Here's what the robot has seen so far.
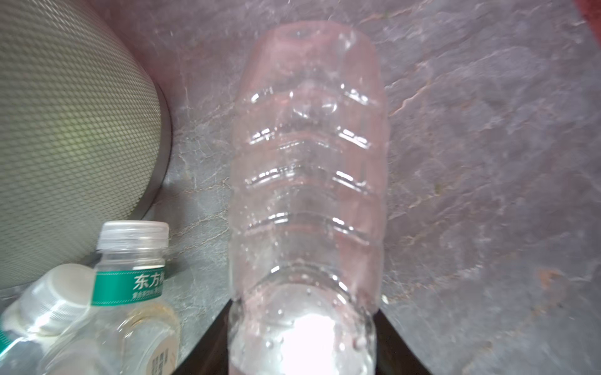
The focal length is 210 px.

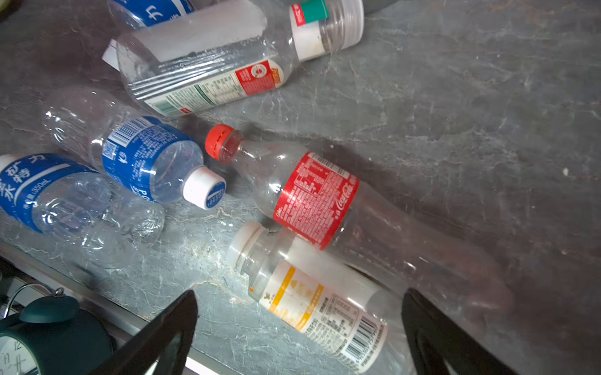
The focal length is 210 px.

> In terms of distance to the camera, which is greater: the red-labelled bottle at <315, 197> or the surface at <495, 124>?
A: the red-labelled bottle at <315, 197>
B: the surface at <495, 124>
B
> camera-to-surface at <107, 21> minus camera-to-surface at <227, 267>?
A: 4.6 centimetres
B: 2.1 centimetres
A
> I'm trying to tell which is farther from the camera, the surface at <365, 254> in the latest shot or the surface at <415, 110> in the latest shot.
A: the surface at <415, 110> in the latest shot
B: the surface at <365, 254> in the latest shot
A
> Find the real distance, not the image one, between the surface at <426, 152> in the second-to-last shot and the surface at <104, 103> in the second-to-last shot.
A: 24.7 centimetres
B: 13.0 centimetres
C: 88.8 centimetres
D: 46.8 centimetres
A
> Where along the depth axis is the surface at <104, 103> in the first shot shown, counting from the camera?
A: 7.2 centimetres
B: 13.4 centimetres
B
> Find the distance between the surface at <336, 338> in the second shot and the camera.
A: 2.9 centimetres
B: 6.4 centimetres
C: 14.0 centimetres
C
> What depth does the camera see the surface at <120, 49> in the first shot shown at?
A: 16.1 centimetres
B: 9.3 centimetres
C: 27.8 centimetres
A
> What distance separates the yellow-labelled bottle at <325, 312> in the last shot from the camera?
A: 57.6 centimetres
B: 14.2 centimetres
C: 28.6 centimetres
B
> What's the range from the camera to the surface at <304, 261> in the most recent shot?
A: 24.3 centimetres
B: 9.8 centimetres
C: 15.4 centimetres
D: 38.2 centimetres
C
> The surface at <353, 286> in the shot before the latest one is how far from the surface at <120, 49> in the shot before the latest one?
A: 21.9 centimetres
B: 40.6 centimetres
A
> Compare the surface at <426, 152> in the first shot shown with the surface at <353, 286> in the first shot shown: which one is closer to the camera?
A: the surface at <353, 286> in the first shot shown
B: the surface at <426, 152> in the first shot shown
A
